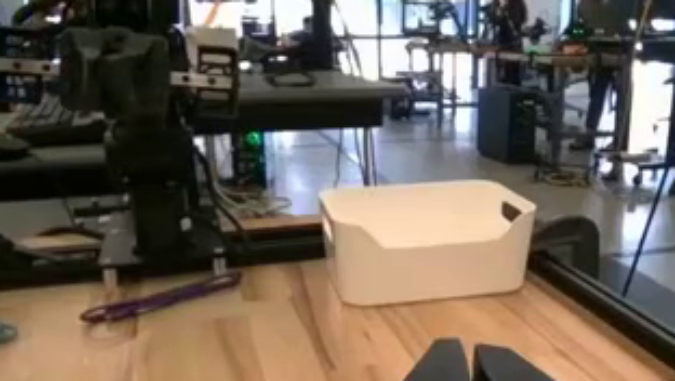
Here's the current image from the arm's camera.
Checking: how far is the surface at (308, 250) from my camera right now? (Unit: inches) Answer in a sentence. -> I'd estimate 30.3 inches.
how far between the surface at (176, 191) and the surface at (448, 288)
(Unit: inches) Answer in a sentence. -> It's about 11.7 inches.
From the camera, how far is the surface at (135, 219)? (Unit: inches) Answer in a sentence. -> The depth is 28.7 inches.
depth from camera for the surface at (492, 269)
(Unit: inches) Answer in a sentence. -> The depth is 25.5 inches.
